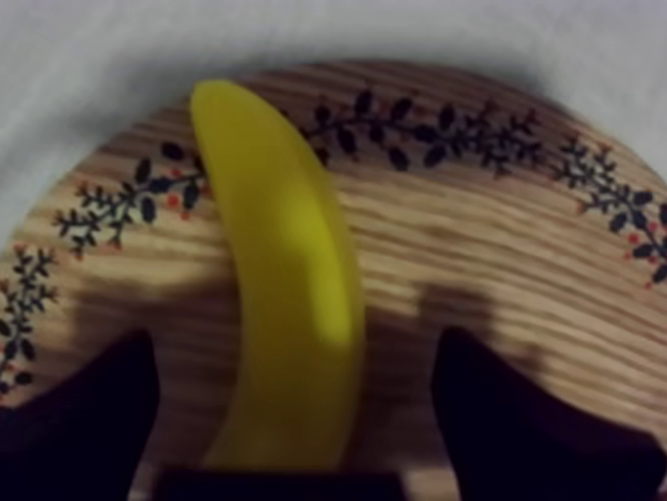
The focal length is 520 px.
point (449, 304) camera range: 15 cm
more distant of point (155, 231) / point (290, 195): Point (155, 231)
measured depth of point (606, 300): 15 cm
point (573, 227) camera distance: 15 cm
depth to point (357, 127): 15 cm
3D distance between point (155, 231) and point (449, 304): 9 cm
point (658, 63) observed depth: 16 cm
